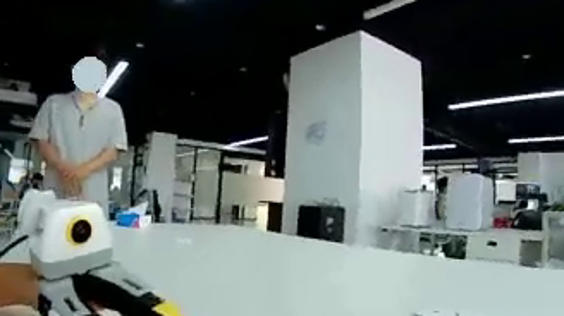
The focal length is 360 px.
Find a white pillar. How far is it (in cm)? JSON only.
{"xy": [351, 139], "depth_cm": 312.8}
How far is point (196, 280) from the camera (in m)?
0.686
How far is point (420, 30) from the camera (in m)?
3.274
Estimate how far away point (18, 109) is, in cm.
546.2
